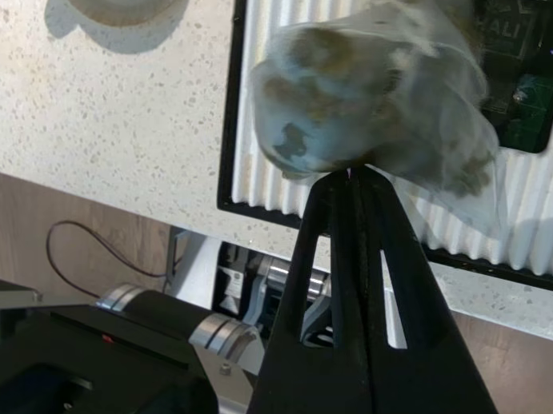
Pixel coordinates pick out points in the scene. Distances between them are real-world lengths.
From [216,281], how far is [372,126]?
1.04 meters

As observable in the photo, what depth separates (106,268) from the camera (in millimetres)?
1542

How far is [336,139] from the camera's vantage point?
4.24 inches

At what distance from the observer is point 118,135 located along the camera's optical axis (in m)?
0.35

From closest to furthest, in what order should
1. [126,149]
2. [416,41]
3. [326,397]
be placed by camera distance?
[326,397] → [416,41] → [126,149]

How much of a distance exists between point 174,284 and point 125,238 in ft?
1.29

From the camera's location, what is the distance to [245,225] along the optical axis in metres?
0.33

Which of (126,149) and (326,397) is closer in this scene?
(326,397)

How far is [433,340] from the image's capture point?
83mm

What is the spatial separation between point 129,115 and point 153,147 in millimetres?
26

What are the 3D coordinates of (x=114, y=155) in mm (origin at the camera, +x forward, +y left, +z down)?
(353, 108, -34)

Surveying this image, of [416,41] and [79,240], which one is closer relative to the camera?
[416,41]

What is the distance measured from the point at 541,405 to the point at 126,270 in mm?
1126

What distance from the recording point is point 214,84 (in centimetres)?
31.1

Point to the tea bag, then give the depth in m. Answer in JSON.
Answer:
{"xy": [374, 102], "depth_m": 0.104}

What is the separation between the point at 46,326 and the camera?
0.51 meters

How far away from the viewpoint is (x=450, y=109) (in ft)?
0.35

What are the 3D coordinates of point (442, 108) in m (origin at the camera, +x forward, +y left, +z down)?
(0.106, -0.035, -0.021)
